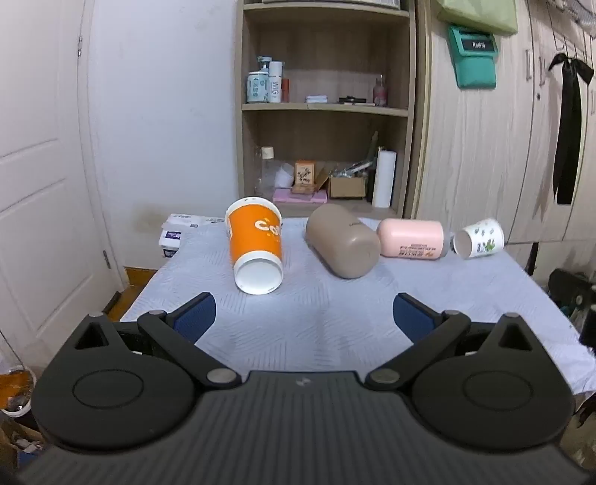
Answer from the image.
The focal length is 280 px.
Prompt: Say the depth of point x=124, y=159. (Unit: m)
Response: Roughly 1.077 m

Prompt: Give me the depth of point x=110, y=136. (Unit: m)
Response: Roughly 1.025 m

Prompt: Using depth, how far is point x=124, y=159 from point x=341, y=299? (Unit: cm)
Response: Roughly 121.6 cm

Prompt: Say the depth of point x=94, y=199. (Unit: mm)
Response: Roughly 1080 mm

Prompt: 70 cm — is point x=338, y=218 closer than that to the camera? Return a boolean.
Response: True

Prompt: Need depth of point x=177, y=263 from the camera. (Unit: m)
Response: Roughly 0.396 m

